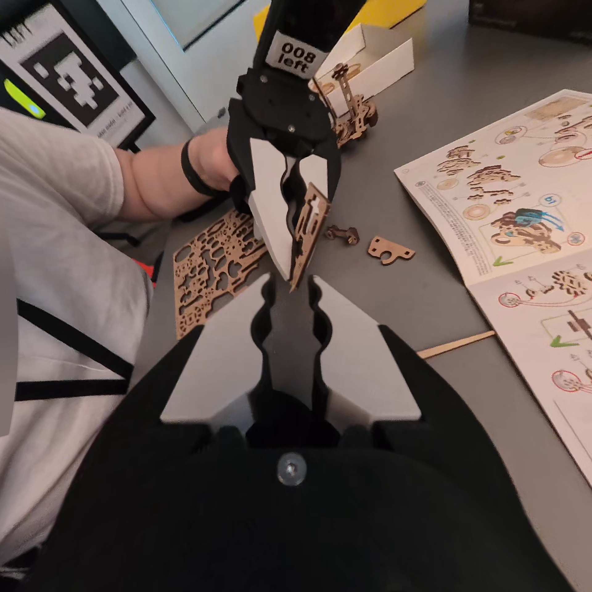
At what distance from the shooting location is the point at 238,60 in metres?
2.168

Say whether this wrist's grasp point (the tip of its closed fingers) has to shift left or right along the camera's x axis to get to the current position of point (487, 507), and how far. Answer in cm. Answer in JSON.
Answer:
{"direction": "right", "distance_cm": 3.9}

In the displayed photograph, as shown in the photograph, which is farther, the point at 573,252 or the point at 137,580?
the point at 573,252

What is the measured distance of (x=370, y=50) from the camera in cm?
42.1

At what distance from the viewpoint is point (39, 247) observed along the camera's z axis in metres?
0.253

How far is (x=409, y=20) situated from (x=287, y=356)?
0.590 metres

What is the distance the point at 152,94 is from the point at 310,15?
2828 millimetres

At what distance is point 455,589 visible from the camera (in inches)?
1.45

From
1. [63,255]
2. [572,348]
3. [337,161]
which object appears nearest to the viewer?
[572,348]

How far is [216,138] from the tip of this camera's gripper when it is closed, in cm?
17.3

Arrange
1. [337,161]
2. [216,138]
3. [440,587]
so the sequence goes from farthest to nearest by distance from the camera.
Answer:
[216,138] → [337,161] → [440,587]

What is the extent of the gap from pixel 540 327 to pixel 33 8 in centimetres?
110.9

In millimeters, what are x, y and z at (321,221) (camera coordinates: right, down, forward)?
(15, -44, 146)

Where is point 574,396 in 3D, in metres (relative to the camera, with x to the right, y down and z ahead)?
(0.131, 0.047, 0.117)

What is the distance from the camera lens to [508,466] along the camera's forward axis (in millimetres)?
116

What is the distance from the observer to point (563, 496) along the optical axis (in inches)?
4.11

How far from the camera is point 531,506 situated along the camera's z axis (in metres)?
0.107

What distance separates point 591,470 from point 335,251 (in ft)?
0.636

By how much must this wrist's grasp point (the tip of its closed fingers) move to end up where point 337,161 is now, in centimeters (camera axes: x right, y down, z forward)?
(3.5, -9.7, 5.1)

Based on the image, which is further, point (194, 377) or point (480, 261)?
point (480, 261)

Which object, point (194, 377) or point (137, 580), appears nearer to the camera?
point (137, 580)

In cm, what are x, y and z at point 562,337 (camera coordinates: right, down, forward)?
(13.9, 2.1, 12.9)

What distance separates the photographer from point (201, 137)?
0.250 metres

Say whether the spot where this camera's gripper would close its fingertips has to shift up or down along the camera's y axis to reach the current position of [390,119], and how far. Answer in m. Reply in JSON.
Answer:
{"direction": "up", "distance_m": 0.201}

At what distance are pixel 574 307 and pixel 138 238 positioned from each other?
294.6cm

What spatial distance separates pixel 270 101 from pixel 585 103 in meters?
0.237

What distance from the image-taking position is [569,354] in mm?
125
